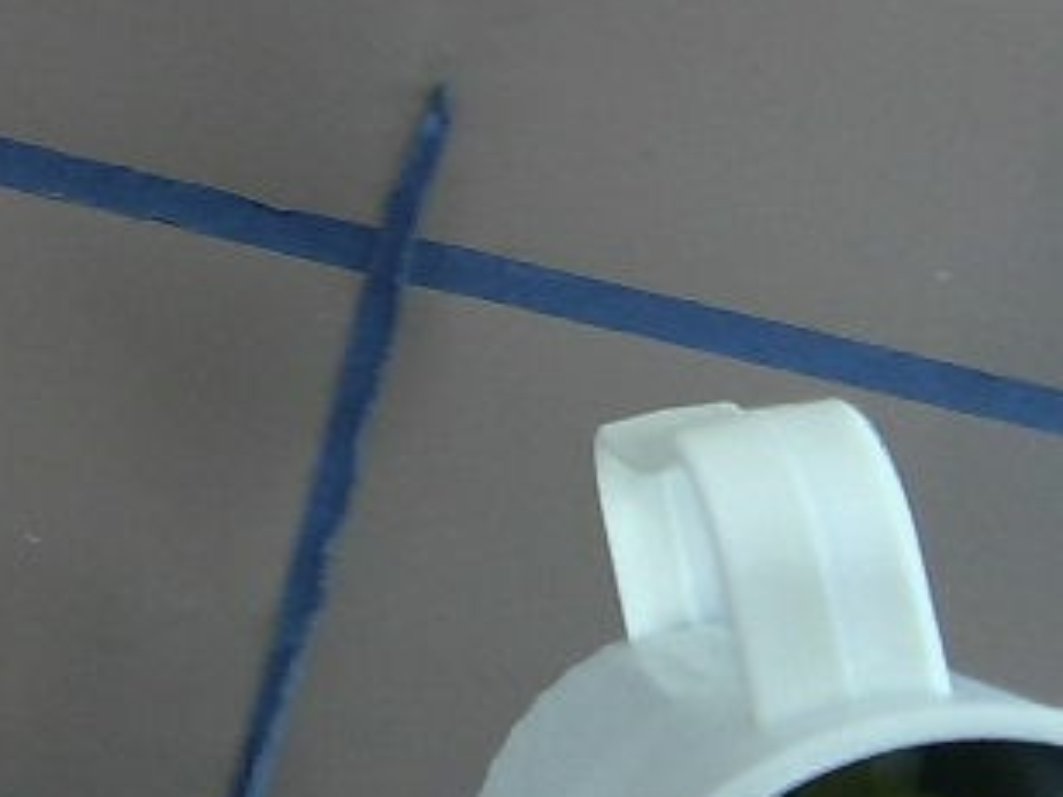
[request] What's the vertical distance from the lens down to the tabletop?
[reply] 33.8 cm.
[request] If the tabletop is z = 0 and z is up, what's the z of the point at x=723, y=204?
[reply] 0.0 cm.
